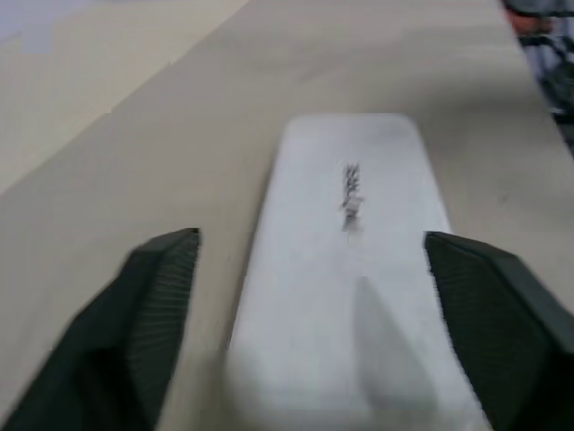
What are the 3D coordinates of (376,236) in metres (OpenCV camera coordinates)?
(0.035, 0.009, 0.146)

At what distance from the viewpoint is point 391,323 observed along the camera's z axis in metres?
0.116

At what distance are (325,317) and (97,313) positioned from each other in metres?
0.076

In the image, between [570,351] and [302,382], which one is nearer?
[570,351]

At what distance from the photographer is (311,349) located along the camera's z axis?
0.370 feet

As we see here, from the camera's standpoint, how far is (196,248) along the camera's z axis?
0.101m

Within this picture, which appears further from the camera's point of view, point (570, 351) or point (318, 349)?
point (318, 349)

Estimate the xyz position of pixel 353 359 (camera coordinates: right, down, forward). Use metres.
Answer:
(0.020, 0.043, 0.109)

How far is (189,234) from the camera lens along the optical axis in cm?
9.6

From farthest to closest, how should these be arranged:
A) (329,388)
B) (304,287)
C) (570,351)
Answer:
1. (304,287)
2. (329,388)
3. (570,351)

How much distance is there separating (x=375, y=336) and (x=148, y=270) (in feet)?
0.245

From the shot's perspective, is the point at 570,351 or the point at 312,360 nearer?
the point at 570,351

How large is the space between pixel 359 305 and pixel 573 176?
0.199 m

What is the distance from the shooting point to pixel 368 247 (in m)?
0.142

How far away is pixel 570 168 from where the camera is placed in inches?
9.33

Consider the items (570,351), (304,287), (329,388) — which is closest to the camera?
(570,351)

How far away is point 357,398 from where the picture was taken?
101 mm

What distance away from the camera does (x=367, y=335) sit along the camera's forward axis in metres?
0.114

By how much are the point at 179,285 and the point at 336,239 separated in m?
0.078

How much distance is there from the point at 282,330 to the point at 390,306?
3.7cm

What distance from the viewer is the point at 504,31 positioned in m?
0.437

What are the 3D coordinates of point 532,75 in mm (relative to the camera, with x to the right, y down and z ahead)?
(234, -134, 344)

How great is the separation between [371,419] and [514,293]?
0.056 m
